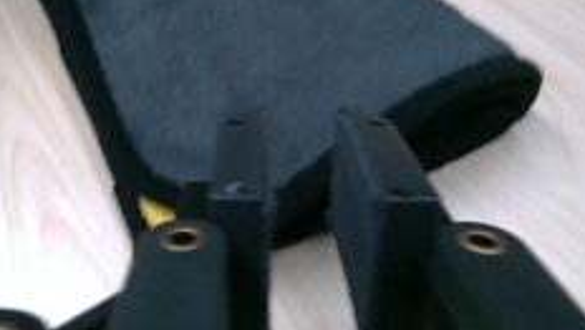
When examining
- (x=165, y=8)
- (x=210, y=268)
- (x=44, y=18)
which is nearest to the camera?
(x=210, y=268)

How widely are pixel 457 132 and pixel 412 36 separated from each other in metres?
0.04

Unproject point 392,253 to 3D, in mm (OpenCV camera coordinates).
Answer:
(14, 12, 79)

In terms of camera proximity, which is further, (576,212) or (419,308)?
(576,212)

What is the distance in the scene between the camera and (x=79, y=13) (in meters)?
0.23

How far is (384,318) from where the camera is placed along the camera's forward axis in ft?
0.27

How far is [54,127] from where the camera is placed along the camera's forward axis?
0.22m

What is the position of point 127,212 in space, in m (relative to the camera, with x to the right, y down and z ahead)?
(-0.057, 0.016, 0.186)

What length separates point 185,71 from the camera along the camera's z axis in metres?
0.21

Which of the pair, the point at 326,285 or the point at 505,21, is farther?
the point at 505,21

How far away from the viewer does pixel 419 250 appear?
79 mm

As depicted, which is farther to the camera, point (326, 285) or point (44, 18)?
point (44, 18)

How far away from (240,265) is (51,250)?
0.13 metres

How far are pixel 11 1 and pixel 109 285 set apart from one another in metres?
0.18

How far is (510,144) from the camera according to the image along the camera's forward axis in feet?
0.68

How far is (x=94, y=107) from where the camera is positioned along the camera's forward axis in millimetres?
206

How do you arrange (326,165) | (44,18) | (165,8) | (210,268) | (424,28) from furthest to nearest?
(44,18) > (165,8) > (424,28) > (326,165) > (210,268)

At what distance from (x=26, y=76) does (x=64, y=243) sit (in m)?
0.09

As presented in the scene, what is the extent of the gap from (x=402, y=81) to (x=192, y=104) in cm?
7.7

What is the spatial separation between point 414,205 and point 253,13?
17.5cm

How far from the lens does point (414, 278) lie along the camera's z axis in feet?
0.26

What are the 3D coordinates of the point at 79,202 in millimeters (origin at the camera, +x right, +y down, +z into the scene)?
(-77, 14, 195)

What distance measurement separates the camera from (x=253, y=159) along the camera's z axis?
85mm
